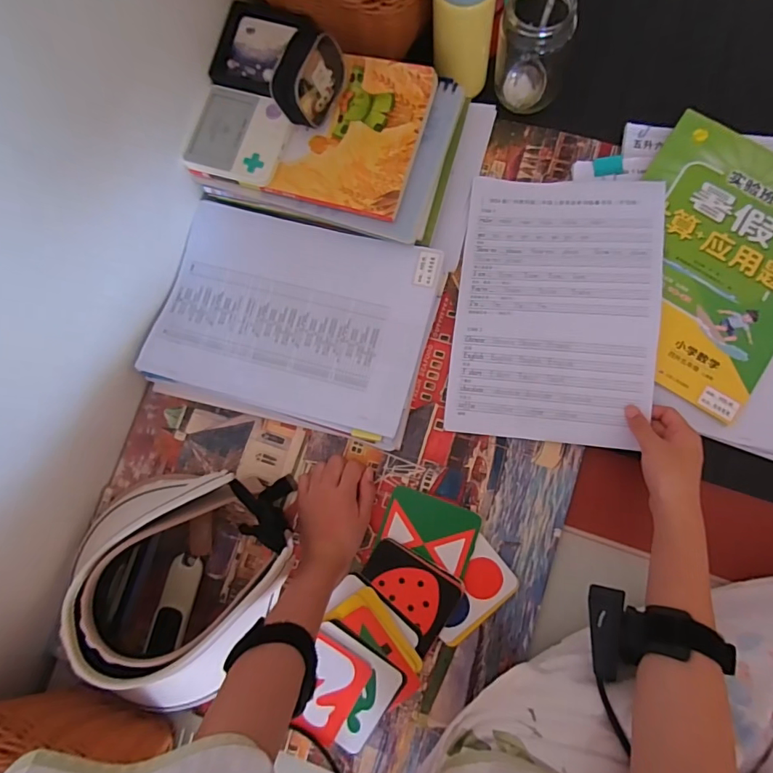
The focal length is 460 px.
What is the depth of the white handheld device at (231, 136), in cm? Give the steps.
Opposite edges: (257, 95), (222, 178)
Actual size ≈ 9.8 cm
Apparent size = √((257 - 222)² + (178 - 95)²) = 90 px
Distance from the camera = focal length × actual size / apparent size = 460 × 9.8 / 90 = 50.1 cm
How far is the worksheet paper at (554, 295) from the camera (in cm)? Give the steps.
Opposite edges: (554, 183), (554, 442)
Actual size ≈ 28.2 cm
Apparent size = 442 - 183 = 259 px
Distance from the camera = focal length × actual size / apparent size = 460 × 28.2 / 259 = 50.1 cm
